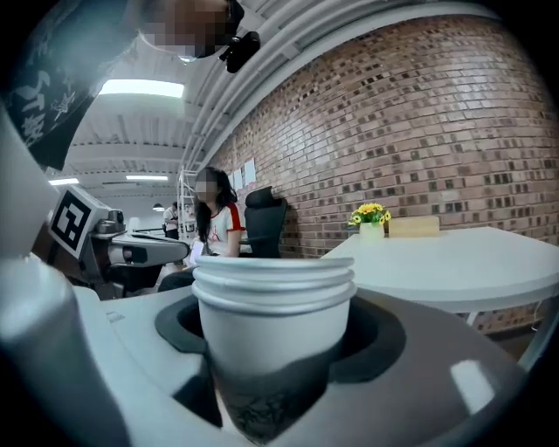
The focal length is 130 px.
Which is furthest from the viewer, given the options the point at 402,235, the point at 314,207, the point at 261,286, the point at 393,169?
the point at 314,207

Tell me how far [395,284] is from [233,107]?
2440 millimetres

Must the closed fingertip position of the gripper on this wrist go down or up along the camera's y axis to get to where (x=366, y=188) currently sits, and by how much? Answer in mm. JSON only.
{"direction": "up", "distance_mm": 217}

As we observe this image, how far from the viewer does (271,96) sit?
1.040 meters

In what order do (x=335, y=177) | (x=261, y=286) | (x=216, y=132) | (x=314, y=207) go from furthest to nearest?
(x=216, y=132) > (x=314, y=207) > (x=335, y=177) > (x=261, y=286)

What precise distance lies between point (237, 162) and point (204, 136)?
0.941 m

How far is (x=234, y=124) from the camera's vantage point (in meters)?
1.555

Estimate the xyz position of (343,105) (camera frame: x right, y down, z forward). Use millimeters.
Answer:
(399, -715, 625)

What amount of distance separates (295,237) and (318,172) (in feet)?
1.638

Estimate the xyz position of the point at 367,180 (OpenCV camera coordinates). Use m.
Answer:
(0.469, -0.206, 0.618)

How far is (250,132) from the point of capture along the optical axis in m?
1.312

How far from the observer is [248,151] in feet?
4.447

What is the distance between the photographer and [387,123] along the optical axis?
0.485 metres

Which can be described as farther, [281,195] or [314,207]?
[281,195]

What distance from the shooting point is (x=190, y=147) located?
83.77 inches

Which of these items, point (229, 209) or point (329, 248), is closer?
point (229, 209)

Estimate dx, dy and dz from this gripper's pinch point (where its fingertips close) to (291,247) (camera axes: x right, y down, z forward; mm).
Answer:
(96, 179, 929)

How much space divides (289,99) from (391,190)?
1.069 metres

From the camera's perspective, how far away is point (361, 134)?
1.963 feet

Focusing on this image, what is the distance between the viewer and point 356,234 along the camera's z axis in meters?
0.639

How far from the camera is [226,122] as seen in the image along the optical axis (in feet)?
5.583

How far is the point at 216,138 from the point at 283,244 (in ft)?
7.558

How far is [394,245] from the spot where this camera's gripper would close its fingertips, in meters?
0.451

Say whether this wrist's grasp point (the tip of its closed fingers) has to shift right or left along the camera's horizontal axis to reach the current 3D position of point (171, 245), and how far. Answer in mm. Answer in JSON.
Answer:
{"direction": "left", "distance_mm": 127}

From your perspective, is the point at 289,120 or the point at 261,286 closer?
the point at 261,286

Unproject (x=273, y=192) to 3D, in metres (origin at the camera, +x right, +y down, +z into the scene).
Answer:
(-0.055, -0.228, 1.130)

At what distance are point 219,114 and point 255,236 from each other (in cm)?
168.0
